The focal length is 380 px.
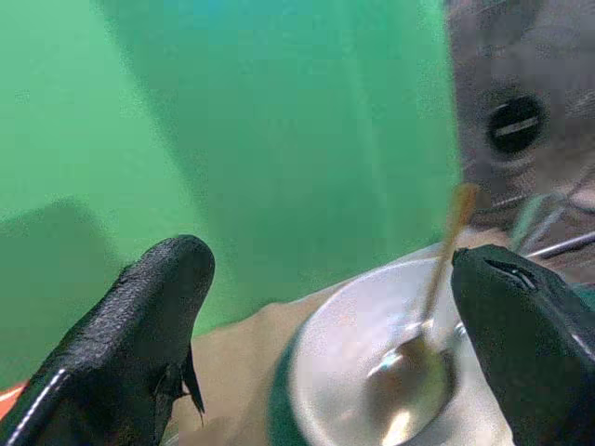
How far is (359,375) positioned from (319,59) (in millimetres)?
233

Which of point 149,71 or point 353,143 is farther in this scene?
point 353,143

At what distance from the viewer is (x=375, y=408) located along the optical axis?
22.5 centimetres

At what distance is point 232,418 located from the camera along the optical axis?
0.283m

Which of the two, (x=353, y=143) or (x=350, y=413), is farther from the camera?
(x=353, y=143)

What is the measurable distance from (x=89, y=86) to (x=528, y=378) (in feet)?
1.032

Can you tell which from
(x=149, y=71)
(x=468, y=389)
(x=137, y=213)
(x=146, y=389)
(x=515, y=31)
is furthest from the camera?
(x=515, y=31)

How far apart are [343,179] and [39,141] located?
0.800 ft

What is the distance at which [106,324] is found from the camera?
0.063 metres

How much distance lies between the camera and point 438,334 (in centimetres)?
24.4

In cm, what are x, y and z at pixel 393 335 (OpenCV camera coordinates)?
(6.3, 7.7, 25.4)

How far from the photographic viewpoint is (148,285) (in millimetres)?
72

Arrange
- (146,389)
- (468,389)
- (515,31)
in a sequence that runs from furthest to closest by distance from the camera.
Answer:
(515,31), (468,389), (146,389)

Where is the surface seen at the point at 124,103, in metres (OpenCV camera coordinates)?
(-0.133, -0.090, 0.285)

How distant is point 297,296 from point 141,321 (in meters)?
0.321

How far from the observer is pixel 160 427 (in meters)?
0.073

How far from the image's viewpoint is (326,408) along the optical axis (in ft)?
0.701

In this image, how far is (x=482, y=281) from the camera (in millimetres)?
87

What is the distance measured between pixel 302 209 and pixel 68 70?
0.208 m

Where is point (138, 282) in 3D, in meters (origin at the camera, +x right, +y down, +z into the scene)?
(-0.031, 0.012, 0.073)

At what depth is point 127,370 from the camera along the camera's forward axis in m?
0.063

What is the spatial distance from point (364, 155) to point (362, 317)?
0.467 feet

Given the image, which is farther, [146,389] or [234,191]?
[234,191]
